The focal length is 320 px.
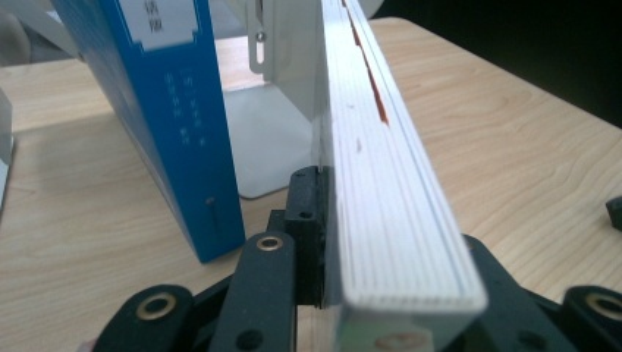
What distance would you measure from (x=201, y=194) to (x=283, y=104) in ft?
0.553

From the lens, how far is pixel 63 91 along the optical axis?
0.914 ft

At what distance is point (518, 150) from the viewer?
0.279m

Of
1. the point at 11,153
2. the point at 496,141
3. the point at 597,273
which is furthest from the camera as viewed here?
the point at 496,141

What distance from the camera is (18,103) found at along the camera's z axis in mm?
261

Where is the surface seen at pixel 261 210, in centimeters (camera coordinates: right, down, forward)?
(-3.2, 2.2, 20.6)

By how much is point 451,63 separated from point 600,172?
0.201 meters

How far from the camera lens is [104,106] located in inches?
10.59

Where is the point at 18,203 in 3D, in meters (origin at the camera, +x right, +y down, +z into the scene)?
(-0.179, 0.017, 0.193)

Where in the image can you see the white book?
[389,182]

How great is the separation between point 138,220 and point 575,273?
0.885 feet

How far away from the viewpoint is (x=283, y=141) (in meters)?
0.254

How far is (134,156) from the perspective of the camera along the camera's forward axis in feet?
0.753

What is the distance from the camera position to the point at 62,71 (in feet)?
0.990

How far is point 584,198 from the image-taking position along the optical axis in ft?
0.798

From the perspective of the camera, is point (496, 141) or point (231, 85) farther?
point (231, 85)

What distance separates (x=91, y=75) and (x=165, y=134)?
10.22 inches

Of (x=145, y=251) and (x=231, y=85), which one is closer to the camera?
(x=145, y=251)
